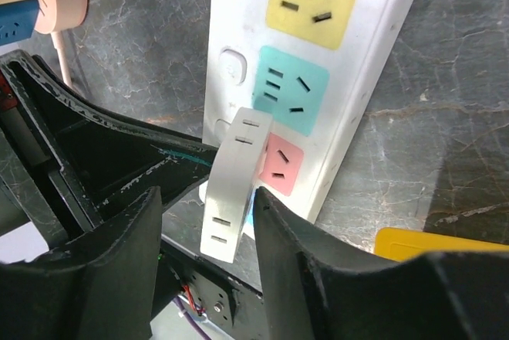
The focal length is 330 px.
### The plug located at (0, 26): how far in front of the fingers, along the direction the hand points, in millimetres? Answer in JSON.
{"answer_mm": 168}

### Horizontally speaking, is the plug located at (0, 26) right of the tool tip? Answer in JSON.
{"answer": false}

